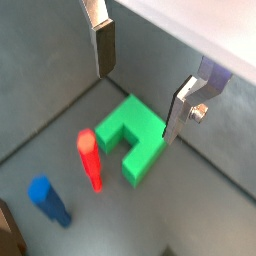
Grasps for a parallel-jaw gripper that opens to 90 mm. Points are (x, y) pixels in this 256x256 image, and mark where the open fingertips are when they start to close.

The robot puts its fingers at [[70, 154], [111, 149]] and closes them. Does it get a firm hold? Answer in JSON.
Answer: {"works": true}

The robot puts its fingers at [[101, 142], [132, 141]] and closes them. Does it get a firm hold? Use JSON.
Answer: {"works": false, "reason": "finger_hits_object"}

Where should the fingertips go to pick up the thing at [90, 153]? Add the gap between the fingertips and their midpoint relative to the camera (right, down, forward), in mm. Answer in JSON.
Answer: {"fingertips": [[74, 166], [106, 152]], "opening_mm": 44, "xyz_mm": [-46, 30, 210]}

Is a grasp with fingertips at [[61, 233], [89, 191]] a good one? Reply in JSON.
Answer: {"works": false, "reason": "misses"}

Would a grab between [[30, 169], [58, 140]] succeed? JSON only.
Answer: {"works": false, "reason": "misses"}

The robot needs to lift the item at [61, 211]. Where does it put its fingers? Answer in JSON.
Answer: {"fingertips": [[34, 223], [64, 183]]}

